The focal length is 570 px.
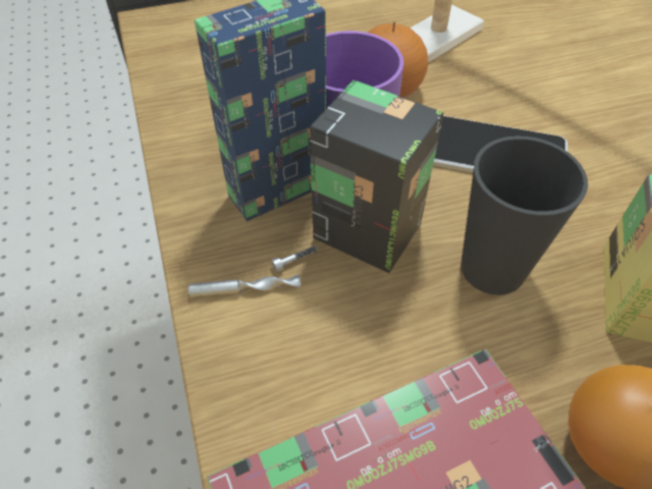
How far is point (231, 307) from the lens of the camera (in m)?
0.45

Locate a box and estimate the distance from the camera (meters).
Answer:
(371, 172), 0.398 meters

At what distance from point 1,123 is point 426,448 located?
1767 mm

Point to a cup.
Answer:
[507, 228]

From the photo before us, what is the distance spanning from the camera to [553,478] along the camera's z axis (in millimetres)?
350

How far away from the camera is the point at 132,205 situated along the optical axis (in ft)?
4.91

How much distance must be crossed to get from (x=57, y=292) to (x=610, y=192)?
1.21 meters

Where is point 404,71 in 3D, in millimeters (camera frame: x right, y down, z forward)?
(79, -172, 566)

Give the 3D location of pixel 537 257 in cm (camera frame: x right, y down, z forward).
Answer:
(15.6, 0.9, 41.8)

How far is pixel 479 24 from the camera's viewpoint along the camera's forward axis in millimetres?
691

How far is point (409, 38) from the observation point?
56.6 centimetres

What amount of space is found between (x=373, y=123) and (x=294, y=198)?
144 millimetres

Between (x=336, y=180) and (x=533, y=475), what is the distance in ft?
0.78

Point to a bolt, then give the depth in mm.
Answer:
[292,258], 473 mm

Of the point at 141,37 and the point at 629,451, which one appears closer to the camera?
the point at 629,451

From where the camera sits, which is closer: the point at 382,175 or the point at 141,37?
the point at 382,175

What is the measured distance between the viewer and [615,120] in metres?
0.60

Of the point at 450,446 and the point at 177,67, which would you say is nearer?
the point at 450,446

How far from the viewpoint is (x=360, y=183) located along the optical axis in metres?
0.41

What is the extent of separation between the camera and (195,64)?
0.66 meters
